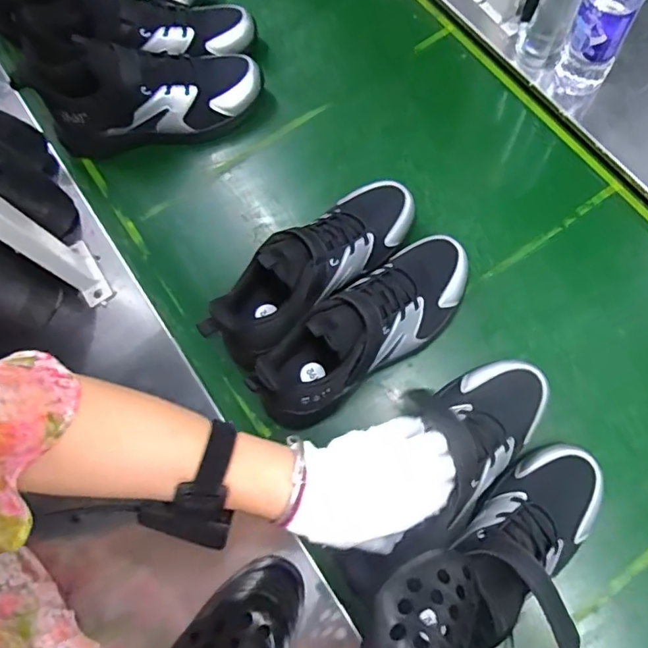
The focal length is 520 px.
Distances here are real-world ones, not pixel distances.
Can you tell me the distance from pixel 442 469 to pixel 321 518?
120 mm

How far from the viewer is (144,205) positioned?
70.1cm

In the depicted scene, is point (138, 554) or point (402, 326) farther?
point (138, 554)

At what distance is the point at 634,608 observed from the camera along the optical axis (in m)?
0.515

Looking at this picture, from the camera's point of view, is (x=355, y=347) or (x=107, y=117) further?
(x=107, y=117)

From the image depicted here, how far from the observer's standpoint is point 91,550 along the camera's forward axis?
2.041 ft

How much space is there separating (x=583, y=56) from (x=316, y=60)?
0.361m

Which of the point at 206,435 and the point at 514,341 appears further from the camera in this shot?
the point at 514,341

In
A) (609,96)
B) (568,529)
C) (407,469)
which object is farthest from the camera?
(609,96)

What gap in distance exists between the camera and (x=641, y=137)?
0.639 m

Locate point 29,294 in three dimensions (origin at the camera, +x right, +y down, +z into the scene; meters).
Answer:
(-0.320, -0.033, 0.588)

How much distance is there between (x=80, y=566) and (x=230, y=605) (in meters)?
0.256

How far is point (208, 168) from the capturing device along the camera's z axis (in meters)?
0.714

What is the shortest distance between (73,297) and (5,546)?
396 mm

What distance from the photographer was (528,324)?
60.5 centimetres

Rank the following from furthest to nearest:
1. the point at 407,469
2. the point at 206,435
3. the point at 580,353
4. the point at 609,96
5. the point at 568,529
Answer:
1. the point at 609,96
2. the point at 580,353
3. the point at 568,529
4. the point at 407,469
5. the point at 206,435

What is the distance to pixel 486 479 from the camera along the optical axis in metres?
0.491

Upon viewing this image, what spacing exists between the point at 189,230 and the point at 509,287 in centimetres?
41.5

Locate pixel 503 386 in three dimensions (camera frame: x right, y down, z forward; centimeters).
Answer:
(19.0, 6.6, 53.5)

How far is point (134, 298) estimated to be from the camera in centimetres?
64.4

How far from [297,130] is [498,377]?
1.418ft

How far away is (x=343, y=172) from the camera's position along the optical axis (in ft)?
2.244

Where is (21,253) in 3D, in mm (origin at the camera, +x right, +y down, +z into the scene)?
(-300, -71, 534)
